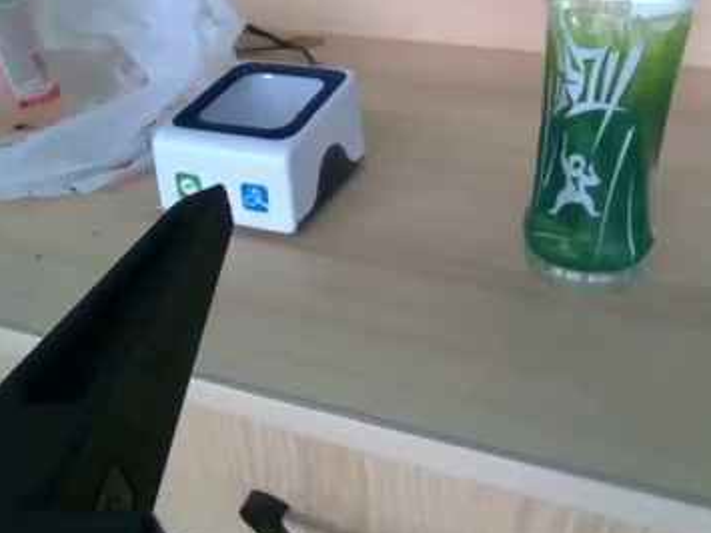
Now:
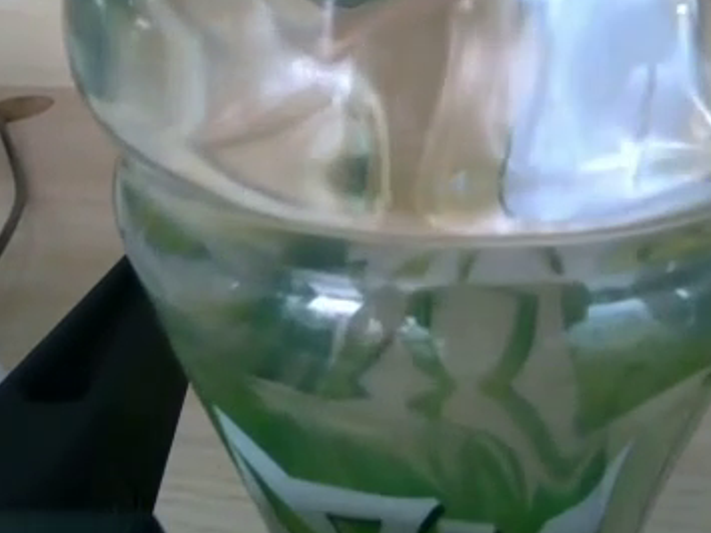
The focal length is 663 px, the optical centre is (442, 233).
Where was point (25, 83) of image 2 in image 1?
[305, 28]
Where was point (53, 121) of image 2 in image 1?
[331, 50]
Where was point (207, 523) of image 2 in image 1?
[463, 201]
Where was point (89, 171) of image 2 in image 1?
[364, 74]
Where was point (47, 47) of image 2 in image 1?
[324, 5]
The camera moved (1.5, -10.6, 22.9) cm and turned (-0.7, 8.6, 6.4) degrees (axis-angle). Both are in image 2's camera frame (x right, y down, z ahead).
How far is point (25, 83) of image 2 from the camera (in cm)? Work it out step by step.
In image 1: (305, 28)
Lens distortion: small
Corrected for the turn = (305, 28) rotated by (0.7, -8.6, -6.4) degrees = (172, 32)
Disparity in x = 172 - 25 = 147 px
Pixels from centre = 172 - 442 = -270 px
Depth = (focal length * move right - pixels from centre * move ahead) / disparity = (663 * 1.5 - (-270) * 22.9) / 147 = (994.5 - (-6183)) / 147 = 7177.5 / 147 = 48.8 cm
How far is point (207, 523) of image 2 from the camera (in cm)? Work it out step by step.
In image 1: (463, 201)
Lens distortion: small
Corrected for the turn = (463, 201) rotated by (0.7, -8.6, -6.4) degrees = (359, 196)
Disparity in y = 196 - 523 = -327 px
Pixels from centre = 196 - 233 = -37 px
Depth = (focal length * move down - pixels from centre * move ahead) / disparity = (663 * (-10.6) - (-37) * 22.9) / (-327) = (-7027.8 - (-847.3)) / (-327) = -6180.5 / (-327) = 18.9 cm
